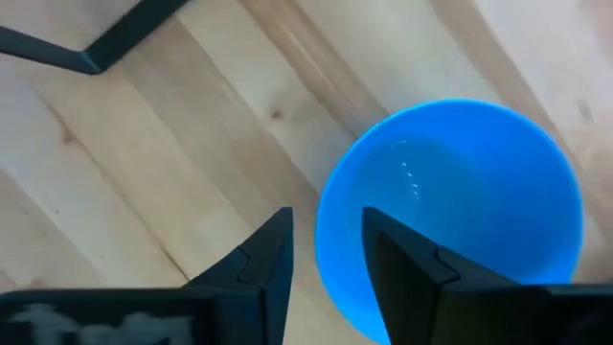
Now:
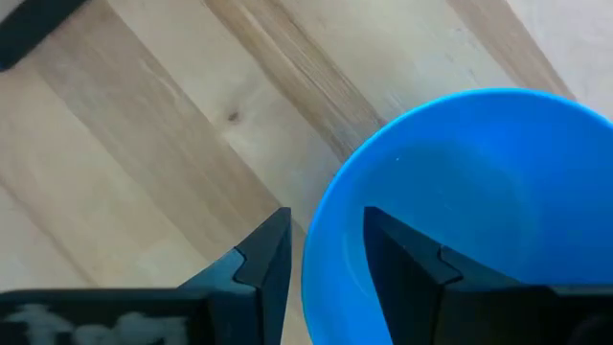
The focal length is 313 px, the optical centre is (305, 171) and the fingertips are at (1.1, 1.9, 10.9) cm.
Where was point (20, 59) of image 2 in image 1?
[111, 66]
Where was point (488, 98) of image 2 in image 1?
[461, 107]
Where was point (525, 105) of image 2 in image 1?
[488, 117]
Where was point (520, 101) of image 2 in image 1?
[485, 112]
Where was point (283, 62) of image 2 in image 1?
[315, 72]
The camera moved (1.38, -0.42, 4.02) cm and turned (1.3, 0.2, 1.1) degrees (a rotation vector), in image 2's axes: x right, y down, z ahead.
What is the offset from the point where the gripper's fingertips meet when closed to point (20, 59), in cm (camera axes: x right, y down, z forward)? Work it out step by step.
Match in image 1: (111, 66)
Lens distortion: small
With the camera's turn undone = (111, 66) rotated by (-1.3, -0.2, -1.1) degrees = (109, 77)
Shift in x = 109 - 20 = 89 px
Pixels from centre = 109 - 305 = -196 px
Depth = (focal length · move right - pixels from centre · move ahead) / shift = (313 · 1.38 - (-196) · 4.02) / 89 = (431.94 - (-787.92)) / 89 = 1219.86 / 89 = 13.7 cm
Right of the camera = (x - centre x) · depth / focal length = (20 - 305) · 13.7 / 313 = -12.5 cm
Down from the camera = (y - centre y) · depth / focal length = (59 - 171) · 13.7 / 313 = -4.9 cm
From the fingertips = (right, down, depth) - fingertips = (-12.5, -4.9, 13.7) - (1.1, 1.9, 10.9) = (-13.6, -6.8, 2.8) cm
Is that point where the fingertips would close? no
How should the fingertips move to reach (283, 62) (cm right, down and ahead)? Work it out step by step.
Match in image 1: (315, 72)
Lens distortion: small
With the camera's turn undone = (315, 72) rotated by (-1.3, -0.2, -1.1) degrees = (312, 80)
Shift in x = 312 - 283 = 29 px
Pixels from centre = 312 - 305 = 7 px
Depth = (focal length · move right - pixels from centre · move ahead) / shift = (313 · 1.38 - 7 · 4.02) / 29 = (431.94 - 28.14) / 29 = 403.8 / 29 = 13.9 cm
Right of the camera = (x - centre x) · depth / focal length = (283 - 305) · 13.9 / 313 = -1.0 cm
Down from the camera = (y - centre y) · depth / focal length = (62 - 171) · 13.9 / 313 = -4.8 cm
From the fingertips = (right, down, depth) - fingertips = (-1.0, -4.8, 13.9) - (1.1, 1.9, 10.9) = (-2.1, -6.7, 3.0) cm
Is that point where the fingertips would close? no
